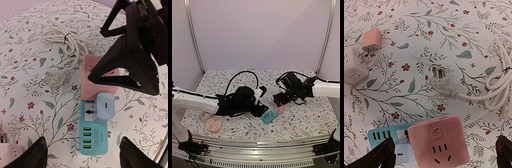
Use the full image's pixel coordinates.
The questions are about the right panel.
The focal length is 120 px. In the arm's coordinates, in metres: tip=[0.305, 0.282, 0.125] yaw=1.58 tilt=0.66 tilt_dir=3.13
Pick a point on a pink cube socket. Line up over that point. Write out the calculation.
Pink cube socket: pixel (438, 141)
Where the gripper would land: (444, 138)
Offset right in the picture ~ -0.007 m
Offset up in the picture ~ -0.004 m
Picture right, in the arm's axes = (cos(yaw), sin(yaw)) = (cos(1.58), sin(1.58)) = (-0.009, 1.000)
Picture up, in the arm's axes = (-sin(yaw), cos(yaw)) = (-1.000, -0.009)
Move = offset right * picture right + offset up * picture up = -0.007 * (-0.009, 1.000) + (-0.004) * (-1.000, -0.009) = (0.004, -0.007) m
New position = tip + move = (0.305, 0.282) + (0.004, -0.007) = (0.309, 0.275) m
Length of the move = sqrt(0.004**2 + (-0.007)**2) = 0.008 m
Lined up before the move (within 0.02 m)? 0.008 < 0.02, so yes
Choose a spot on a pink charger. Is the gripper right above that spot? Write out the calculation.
Pink charger: pixel (371, 38)
Where the gripper would land: (444, 138)
Offset right in the picture ~ -0.152 m
Offset up in the picture ~ 0.176 m
Picture right, in the arm's axes = (cos(yaw), sin(yaw)) = (cos(1.58), sin(1.58)) = (-0.009, 1.000)
Picture up, in the arm's axes = (-sin(yaw), cos(yaw)) = (-1.000, -0.009)
Move = offset right * picture right + offset up * picture up = -0.152 * (-0.009, 1.000) + 0.176 * (-1.000, -0.009) = (-0.175, -0.154) m
New position = tip + move = (0.305, 0.282) + (-0.175, -0.154) = (0.130, 0.128) m
Length of the move = sqrt((-0.175)**2 + (-0.154)**2) = 0.233 m
Lined up (within 0.02 m)? 0.233 >= 0.02, so no
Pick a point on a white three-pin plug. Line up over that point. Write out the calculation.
White three-pin plug: pixel (441, 83)
Where the gripper would land: (444, 138)
Offset right in the picture ~ -0.002 m
Offset up in the picture ~ 0.073 m
Picture right, in the arm's axes = (cos(yaw), sin(yaw)) = (cos(1.58), sin(1.58)) = (-0.009, 1.000)
Picture up, in the arm's axes = (-sin(yaw), cos(yaw)) = (-1.000, -0.009)
Move = offset right * picture right + offset up * picture up = -0.002 * (-0.009, 1.000) + 0.073 * (-1.000, -0.009) = (-0.073, -0.003) m
New position = tip + move = (0.305, 0.282) + (-0.073, -0.003) = (0.232, 0.279) m
Length of the move = sqrt((-0.073)**2 + (-0.003)**2) = 0.073 m
Lined up before the move (within 0.02 m)? 0.073 >= 0.02, so no
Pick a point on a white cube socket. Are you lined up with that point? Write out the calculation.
White cube socket: pixel (349, 66)
Where the gripper would land: (444, 138)
Offset right in the picture ~ -0.171 m
Offset up in the picture ~ 0.103 m
Picture right, in the arm's axes = (cos(yaw), sin(yaw)) = (cos(1.58), sin(1.58)) = (-0.009, 1.000)
Picture up, in the arm's axes = (-sin(yaw), cos(yaw)) = (-1.000, -0.009)
Move = offset right * picture right + offset up * picture up = -0.171 * (-0.009, 1.000) + 0.103 * (-1.000, -0.009) = (-0.101, -0.172) m
New position = tip + move = (0.305, 0.282) + (-0.101, -0.172) = (0.204, 0.110) m
Length of the move = sqrt((-0.101)**2 + (-0.172)**2) = 0.199 m
Lined up (within 0.02 m)? 0.199 >= 0.02, so no
